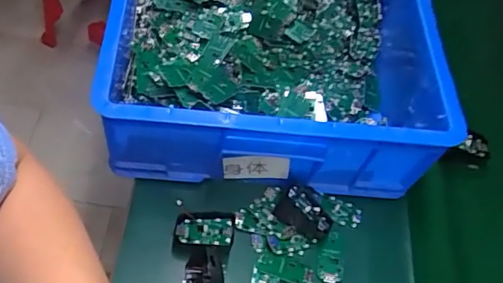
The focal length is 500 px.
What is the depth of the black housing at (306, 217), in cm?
61.1
